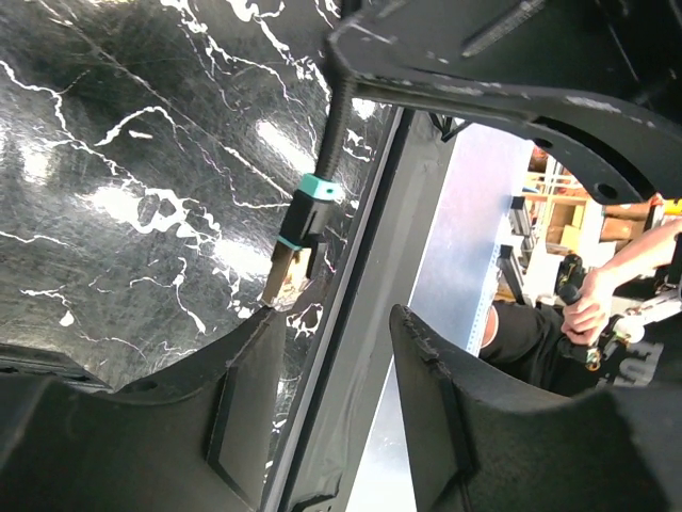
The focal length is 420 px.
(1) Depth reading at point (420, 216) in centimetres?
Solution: Its depth is about 48 cm.
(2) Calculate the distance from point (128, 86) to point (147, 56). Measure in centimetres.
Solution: Roughly 2 cm in a straight line.
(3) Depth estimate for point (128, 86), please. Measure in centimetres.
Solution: I'd estimate 19 cm.
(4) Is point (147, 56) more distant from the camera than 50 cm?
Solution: no
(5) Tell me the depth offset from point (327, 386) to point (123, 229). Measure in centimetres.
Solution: My estimate is -18 cm.
